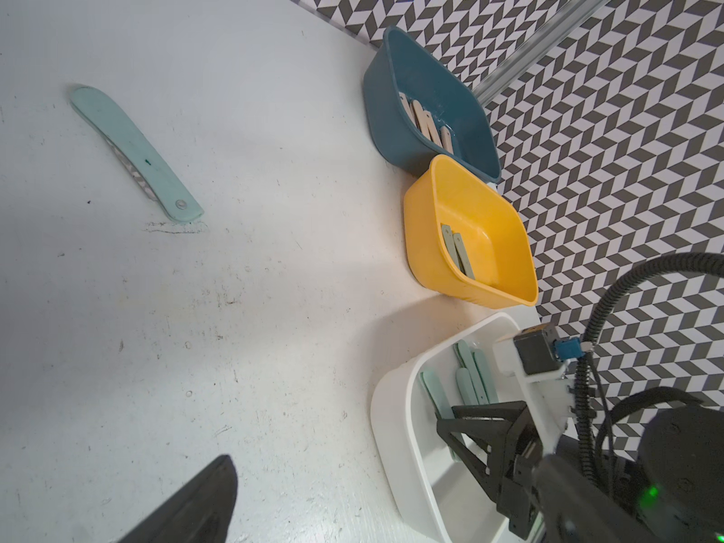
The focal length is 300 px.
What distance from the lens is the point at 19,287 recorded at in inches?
6.90

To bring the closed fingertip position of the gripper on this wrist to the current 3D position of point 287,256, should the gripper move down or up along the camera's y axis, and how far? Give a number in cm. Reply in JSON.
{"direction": "up", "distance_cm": 6.8}

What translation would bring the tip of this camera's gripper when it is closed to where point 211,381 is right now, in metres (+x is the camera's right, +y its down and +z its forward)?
(-0.110, 0.018, 0.124)

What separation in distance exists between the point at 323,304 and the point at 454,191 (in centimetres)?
27.4

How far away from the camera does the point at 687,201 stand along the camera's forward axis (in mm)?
495

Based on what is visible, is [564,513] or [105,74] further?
[105,74]

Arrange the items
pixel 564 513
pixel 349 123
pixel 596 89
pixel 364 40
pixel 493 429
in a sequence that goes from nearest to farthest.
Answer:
pixel 564 513 < pixel 493 429 < pixel 349 123 < pixel 364 40 < pixel 596 89

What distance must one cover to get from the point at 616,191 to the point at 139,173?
2.390ft

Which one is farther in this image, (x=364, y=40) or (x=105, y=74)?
(x=364, y=40)

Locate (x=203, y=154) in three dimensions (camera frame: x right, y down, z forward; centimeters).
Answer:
(-13.3, -9.1, 27.0)

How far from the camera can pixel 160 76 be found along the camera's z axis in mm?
270

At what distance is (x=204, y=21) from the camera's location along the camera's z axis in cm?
31.8

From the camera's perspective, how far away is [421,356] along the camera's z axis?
265 mm

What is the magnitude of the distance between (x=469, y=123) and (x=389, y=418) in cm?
50.4

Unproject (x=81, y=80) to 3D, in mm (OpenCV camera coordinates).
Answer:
(-195, -124, 231)

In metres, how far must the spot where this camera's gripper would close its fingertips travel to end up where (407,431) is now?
0.167

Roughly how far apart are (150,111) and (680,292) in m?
0.783

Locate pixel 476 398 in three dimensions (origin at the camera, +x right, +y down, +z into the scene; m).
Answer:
(0.150, 0.155, 0.382)

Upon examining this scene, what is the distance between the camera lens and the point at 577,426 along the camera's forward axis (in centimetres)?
20.3

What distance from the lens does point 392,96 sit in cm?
38.2

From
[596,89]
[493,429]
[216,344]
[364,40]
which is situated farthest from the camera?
[596,89]

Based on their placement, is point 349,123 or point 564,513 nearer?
point 564,513

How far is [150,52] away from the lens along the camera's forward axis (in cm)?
27.2

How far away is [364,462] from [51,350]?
0.233 m

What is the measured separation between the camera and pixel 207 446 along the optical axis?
0.201m

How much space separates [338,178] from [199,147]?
0.487 ft

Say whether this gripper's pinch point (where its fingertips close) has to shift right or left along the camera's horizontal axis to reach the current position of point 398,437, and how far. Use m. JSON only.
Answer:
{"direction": "right", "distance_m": 0.028}
